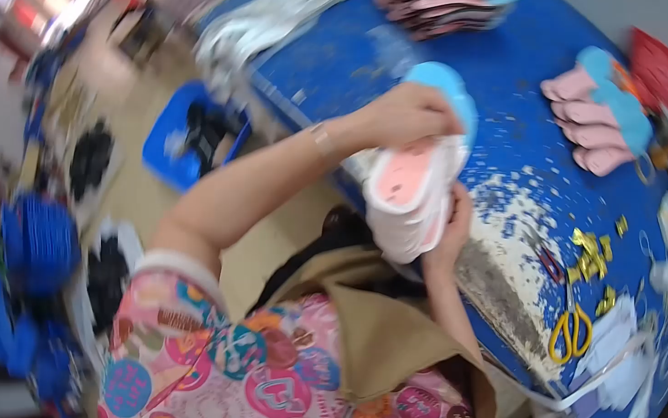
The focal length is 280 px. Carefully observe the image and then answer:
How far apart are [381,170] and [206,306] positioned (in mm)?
189

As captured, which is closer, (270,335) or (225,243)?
(270,335)

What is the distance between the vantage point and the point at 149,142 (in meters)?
1.196

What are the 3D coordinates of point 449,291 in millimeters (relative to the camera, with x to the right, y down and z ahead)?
(160, 114, 353)

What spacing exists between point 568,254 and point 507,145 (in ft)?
0.761

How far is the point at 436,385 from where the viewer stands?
0.219m

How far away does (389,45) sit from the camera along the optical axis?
0.501 metres

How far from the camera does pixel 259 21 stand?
531mm

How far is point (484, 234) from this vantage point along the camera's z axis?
40.2 cm

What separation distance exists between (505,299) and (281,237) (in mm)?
934

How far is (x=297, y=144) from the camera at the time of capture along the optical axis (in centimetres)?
25.9

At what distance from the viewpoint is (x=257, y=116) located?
2.572 ft

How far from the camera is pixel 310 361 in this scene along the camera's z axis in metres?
0.189

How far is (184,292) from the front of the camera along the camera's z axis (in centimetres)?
18.9

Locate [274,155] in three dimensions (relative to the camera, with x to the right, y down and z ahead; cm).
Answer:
(-5.7, -5.1, 25.8)

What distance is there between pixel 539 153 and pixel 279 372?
0.533 m

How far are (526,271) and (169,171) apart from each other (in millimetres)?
1464

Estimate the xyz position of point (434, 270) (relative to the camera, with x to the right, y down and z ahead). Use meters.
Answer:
(0.135, 0.082, 0.353)

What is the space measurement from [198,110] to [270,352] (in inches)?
56.57
